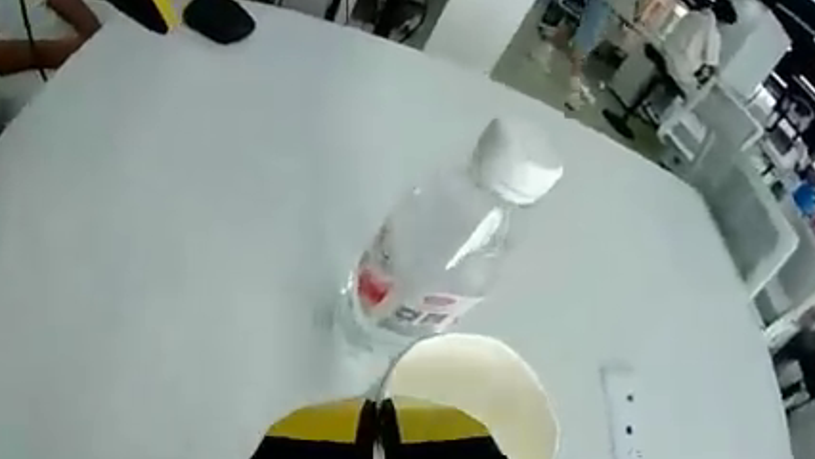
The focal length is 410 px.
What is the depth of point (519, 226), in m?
0.40
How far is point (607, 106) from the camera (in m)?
3.09
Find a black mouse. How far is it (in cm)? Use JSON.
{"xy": [217, 18], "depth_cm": 41.2}
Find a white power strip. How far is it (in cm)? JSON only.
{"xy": [622, 383], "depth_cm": 32.1}
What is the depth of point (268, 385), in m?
0.23
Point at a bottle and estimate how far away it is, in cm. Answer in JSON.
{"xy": [435, 257], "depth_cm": 16.8}
